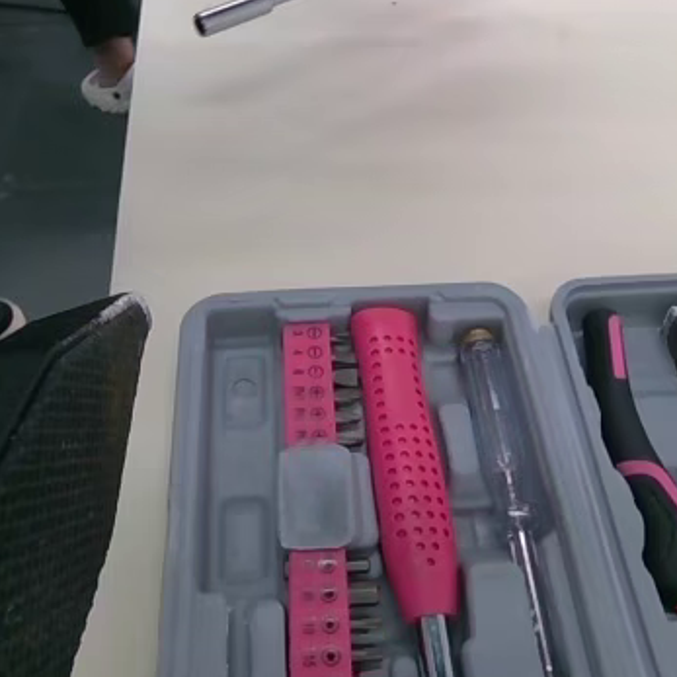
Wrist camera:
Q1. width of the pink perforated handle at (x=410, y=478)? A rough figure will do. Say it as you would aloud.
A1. Twenty millimetres.

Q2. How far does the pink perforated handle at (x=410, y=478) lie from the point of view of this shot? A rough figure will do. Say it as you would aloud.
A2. Two hundred twenty-two millimetres.

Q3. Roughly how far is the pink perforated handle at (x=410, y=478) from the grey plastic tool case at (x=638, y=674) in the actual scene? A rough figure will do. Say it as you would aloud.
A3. Seventy-six millimetres.

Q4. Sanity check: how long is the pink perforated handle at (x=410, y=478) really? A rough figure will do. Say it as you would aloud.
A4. Ninety-eight millimetres.

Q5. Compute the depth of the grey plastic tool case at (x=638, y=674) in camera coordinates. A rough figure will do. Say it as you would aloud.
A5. One hundred ninety-one millimetres.

